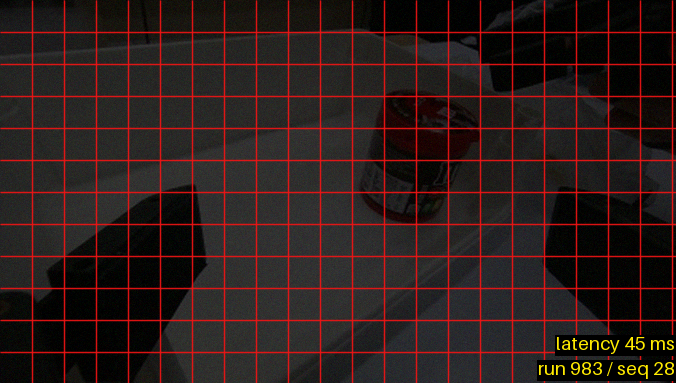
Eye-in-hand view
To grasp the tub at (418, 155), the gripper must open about 60 mm.
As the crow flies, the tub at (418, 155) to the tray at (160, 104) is 182 mm.
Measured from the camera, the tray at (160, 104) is 243 mm away.
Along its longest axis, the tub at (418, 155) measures 91 mm.
